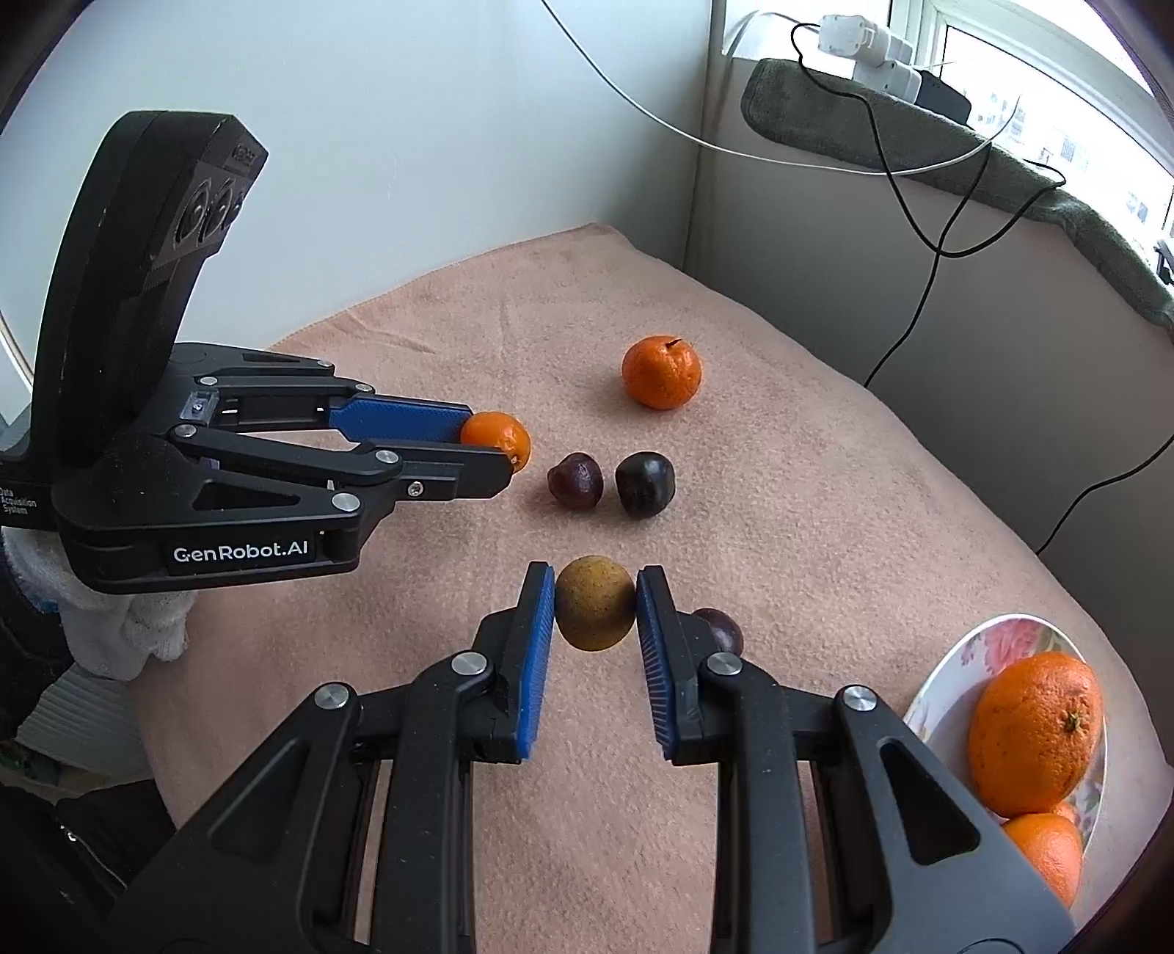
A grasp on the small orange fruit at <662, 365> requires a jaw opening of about 1.6 inches.
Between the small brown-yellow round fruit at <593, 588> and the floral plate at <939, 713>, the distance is 5.8 inches.
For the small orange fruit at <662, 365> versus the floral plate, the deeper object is the small orange fruit.
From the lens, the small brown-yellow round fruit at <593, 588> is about 4.7 inches away.
